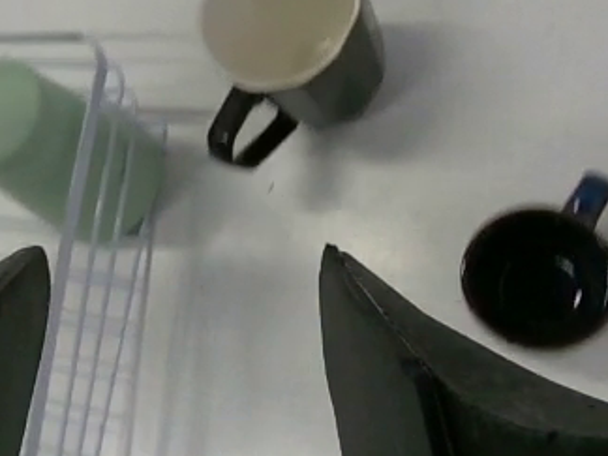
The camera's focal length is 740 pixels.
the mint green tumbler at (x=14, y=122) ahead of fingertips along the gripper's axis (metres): 0.18
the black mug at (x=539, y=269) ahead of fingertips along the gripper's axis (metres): 0.12
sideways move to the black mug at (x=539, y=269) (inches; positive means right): +7
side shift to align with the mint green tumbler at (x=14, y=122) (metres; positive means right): -0.09
